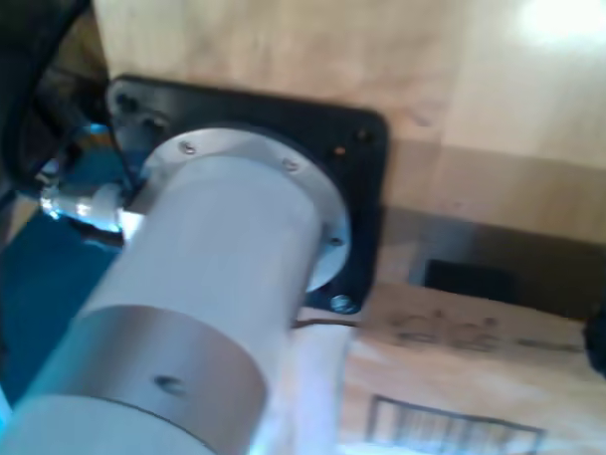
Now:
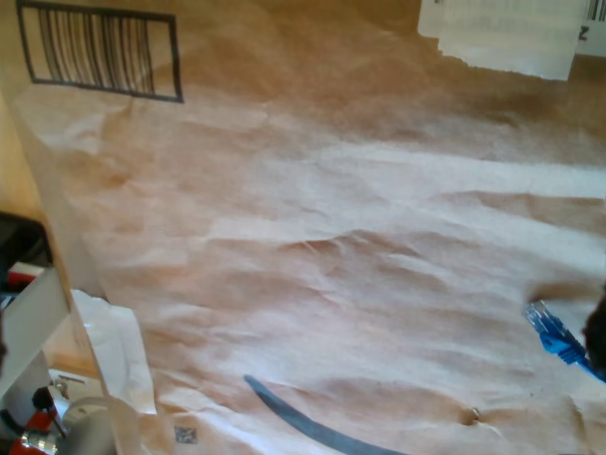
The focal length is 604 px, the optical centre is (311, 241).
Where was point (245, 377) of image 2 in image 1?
out of view
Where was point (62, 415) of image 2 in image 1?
out of view
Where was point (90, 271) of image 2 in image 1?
out of view
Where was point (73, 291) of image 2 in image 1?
out of view
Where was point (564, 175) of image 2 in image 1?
out of view
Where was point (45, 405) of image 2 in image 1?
out of view
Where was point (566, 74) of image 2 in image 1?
out of view
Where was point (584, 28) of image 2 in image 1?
out of view
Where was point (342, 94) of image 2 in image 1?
out of view
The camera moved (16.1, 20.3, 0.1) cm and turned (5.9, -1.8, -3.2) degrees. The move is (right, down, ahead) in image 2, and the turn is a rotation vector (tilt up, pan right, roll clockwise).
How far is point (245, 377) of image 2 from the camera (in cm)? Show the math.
Match in image 1: out of view, so can't triangulate
Estimated depth: about 43.4 cm
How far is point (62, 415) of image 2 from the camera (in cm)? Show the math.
Match in image 1: out of view, so can't triangulate
Estimated depth: about 65.1 cm
